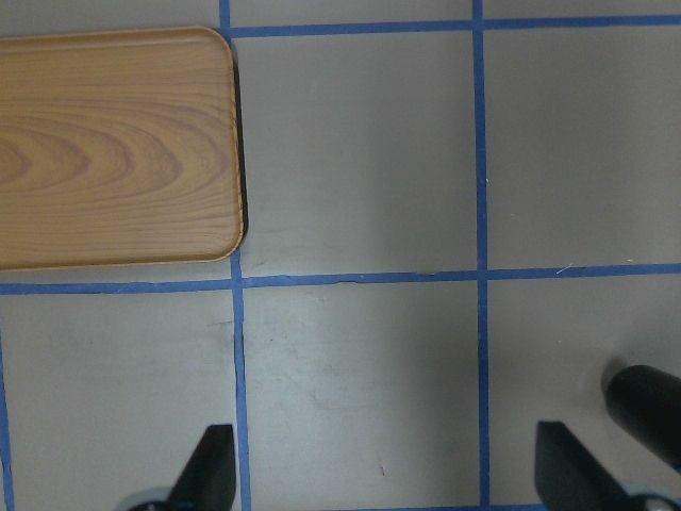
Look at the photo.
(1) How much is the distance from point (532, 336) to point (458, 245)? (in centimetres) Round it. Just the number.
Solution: 12
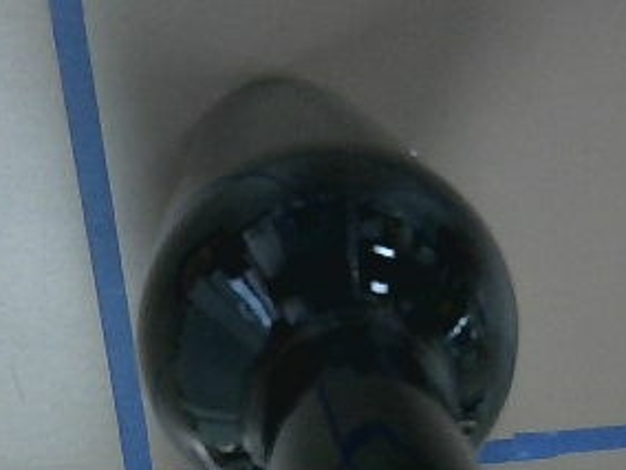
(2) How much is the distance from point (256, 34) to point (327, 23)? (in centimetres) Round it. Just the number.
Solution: 2
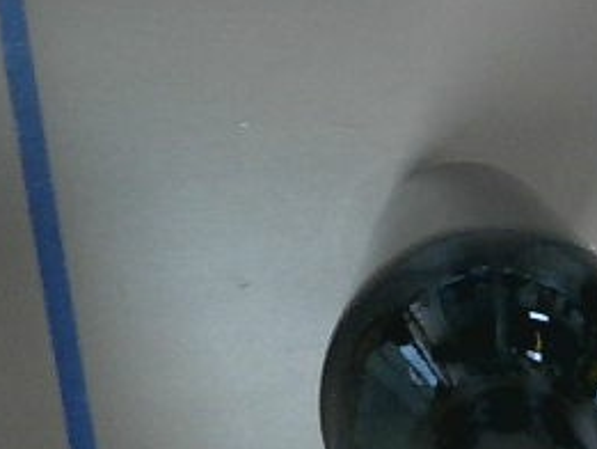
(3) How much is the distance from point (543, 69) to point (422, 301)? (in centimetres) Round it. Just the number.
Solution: 17
